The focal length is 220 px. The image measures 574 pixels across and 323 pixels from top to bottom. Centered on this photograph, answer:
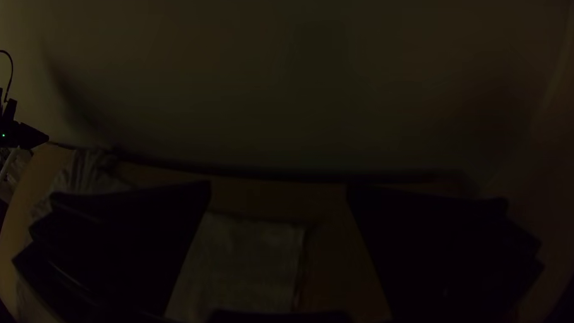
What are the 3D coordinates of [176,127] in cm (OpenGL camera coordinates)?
(-18.1, 5.1, -32.0)

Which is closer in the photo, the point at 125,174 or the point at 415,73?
the point at 415,73

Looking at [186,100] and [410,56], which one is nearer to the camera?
[410,56]

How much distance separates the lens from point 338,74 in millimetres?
234

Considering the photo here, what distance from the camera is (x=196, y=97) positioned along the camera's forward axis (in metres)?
0.269

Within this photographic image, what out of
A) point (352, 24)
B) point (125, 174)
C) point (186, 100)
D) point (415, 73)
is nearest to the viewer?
point (352, 24)

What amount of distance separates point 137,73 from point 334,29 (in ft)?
0.877

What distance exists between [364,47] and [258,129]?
183mm

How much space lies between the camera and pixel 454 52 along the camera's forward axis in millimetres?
189

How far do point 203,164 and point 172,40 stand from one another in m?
0.234

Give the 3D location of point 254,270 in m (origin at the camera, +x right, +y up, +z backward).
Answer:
(-0.040, -0.143, -0.254)

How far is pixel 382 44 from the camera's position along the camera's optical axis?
198mm

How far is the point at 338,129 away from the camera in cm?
30.2

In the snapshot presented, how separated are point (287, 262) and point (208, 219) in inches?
5.02

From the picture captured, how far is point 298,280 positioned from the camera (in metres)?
0.247

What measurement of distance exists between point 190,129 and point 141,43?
0.517 feet

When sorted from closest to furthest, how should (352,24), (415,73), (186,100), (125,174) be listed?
1. (352,24)
2. (415,73)
3. (186,100)
4. (125,174)

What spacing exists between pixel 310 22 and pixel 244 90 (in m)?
0.119

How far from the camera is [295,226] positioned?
0.960 feet

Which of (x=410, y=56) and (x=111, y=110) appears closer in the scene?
(x=410, y=56)

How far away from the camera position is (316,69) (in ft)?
0.758

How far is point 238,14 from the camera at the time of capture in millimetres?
180

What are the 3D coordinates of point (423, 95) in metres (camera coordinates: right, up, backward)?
(0.189, 0.083, -0.246)
